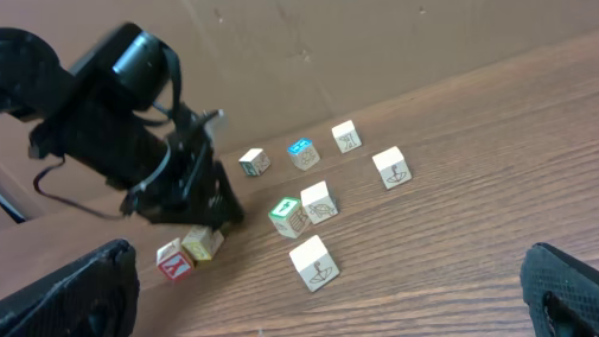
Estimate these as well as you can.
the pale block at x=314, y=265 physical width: 1.2 inches
